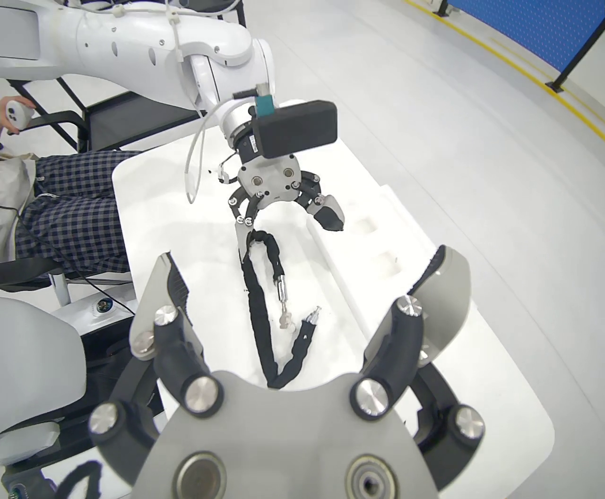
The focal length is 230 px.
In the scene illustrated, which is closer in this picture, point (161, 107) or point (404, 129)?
point (161, 107)

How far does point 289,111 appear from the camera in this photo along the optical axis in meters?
0.169

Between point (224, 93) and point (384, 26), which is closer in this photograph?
point (224, 93)

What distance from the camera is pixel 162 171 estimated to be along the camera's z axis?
22.95 inches

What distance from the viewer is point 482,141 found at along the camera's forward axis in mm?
1431

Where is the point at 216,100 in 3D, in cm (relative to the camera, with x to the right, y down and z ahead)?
(-9.1, -16.5, 26.1)

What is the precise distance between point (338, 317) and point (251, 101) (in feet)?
1.261

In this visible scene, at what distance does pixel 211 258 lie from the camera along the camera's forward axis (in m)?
0.488

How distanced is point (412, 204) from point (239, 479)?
4.612ft

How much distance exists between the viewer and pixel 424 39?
6.328 feet

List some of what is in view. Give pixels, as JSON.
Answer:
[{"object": "chain", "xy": [258, 293]}]

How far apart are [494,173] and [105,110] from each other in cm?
217.4

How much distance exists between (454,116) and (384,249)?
169.2cm

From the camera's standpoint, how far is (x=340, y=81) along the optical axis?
5.486 ft

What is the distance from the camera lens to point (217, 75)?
24.8 centimetres

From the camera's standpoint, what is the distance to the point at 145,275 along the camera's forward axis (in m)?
0.471

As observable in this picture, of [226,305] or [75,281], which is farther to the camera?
[75,281]

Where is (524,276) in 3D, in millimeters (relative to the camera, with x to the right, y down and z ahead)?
(1183, 181, 1063)
